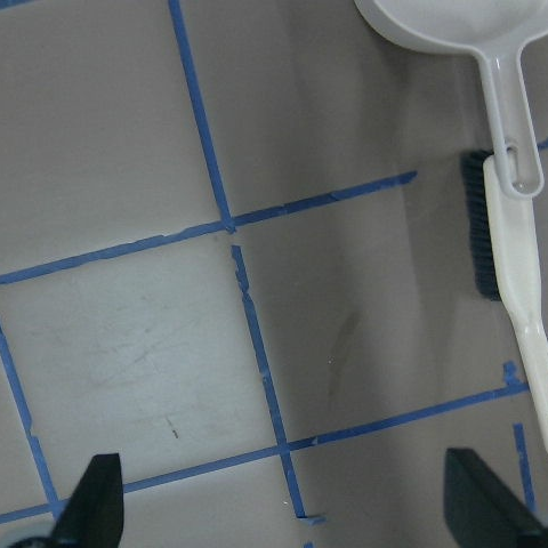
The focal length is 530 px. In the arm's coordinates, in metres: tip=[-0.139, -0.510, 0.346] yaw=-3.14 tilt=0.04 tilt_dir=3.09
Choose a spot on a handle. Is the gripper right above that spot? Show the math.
Handle: at (505, 96)
Where the gripper would land: (238, 293)
Offset right in the picture: about 0.221 m
Offset up in the picture: about 0.168 m
Picture right, in the arm's axes = (cos(yaw), sin(yaw)) = (cos(-3.14), sin(-3.14)) = (-1.000, -0.002)
Picture up, in the arm's axes = (-sin(yaw), cos(yaw)) = (0.002, -1.000)
Move = offset right * picture right + offset up * picture up = 0.221 * (-1.000, -0.002) + 0.168 * (0.002, -1.000) = (-0.221, -0.168) m
Target = tip + move = (-0.139, -0.510) + (-0.221, -0.168) = (-0.360, -0.678) m
Distance to move = sqrt((-0.221)^2 + (-0.168)^2) = 0.278 m
Lined up (within 0.02 m)? 0.278 >= 0.02, so no
